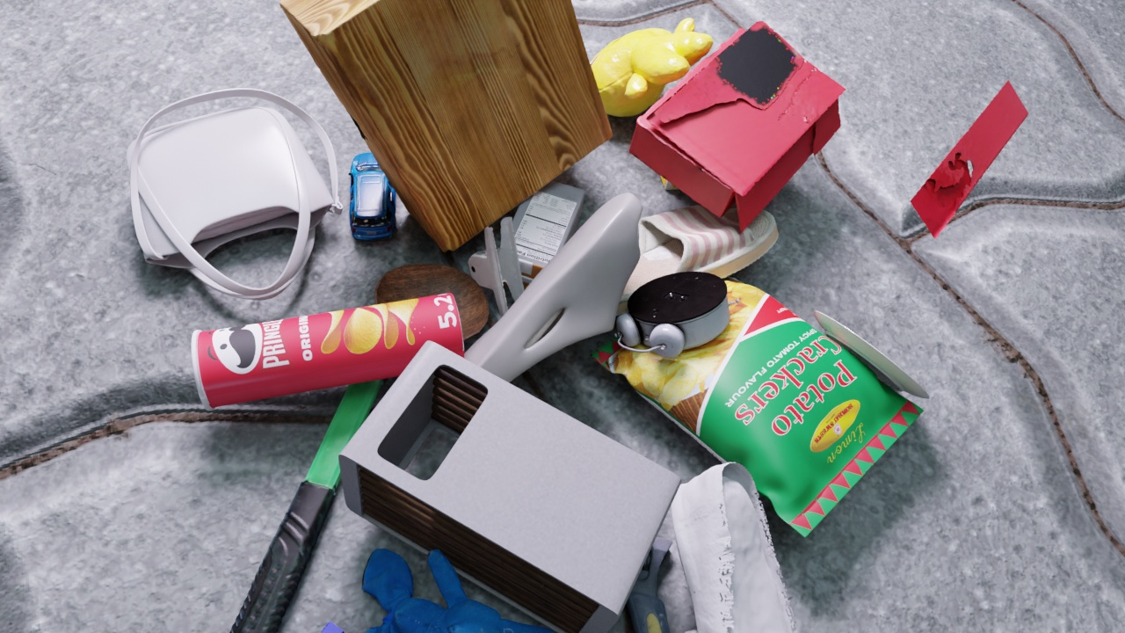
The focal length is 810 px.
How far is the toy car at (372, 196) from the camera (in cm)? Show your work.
Edges: (370, 152), (368, 241)
True size: about 9.7 cm
Size in pixels = sqrt((370 - 368)^2 + (241 - 152)^2) = 89 px
Distance from the camera = focal length * true size / size in pixels = 810 * 9.7 / 89 = 88.3 cm
